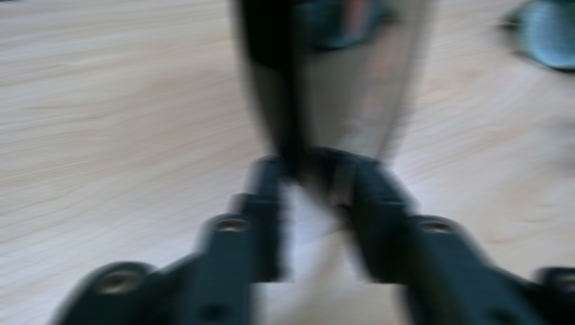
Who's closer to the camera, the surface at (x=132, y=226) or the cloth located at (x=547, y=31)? The surface at (x=132, y=226)
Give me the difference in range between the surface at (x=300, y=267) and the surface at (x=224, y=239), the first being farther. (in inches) 3 inches
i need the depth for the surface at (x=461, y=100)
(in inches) 10 inches
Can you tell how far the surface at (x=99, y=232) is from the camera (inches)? 6 inches
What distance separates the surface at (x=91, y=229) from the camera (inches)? 6 inches
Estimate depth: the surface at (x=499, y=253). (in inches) 6 inches
